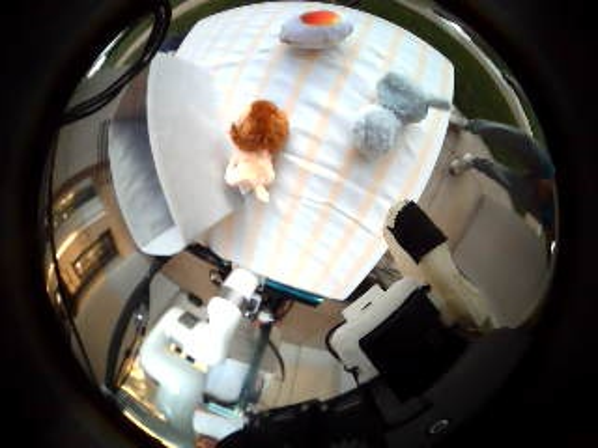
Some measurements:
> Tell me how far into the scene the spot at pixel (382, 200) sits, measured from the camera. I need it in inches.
9.7 inches
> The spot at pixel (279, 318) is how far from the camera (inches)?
29.9 inches
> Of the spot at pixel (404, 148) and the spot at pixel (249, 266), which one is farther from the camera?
The spot at pixel (249, 266)
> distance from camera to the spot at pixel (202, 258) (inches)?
20.1 inches
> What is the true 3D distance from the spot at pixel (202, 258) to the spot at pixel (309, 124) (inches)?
23.7 inches
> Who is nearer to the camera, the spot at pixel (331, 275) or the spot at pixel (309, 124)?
The spot at pixel (309, 124)
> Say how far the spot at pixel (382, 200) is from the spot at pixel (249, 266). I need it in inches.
14.4 inches
